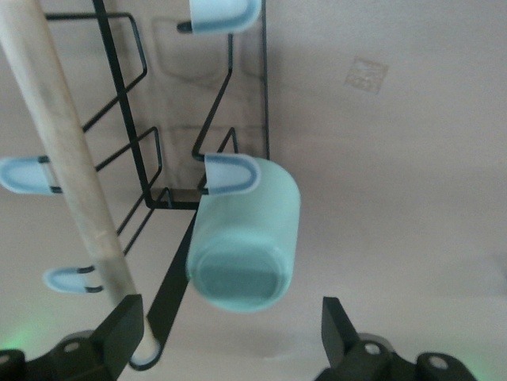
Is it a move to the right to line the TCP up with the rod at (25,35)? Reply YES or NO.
NO
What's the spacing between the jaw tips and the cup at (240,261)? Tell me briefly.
Looks like 0.9 inches.
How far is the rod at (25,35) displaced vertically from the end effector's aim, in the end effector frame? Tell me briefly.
About 4.5 inches up.
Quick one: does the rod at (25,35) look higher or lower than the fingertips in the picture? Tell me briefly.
The rod at (25,35) is higher in the picture.
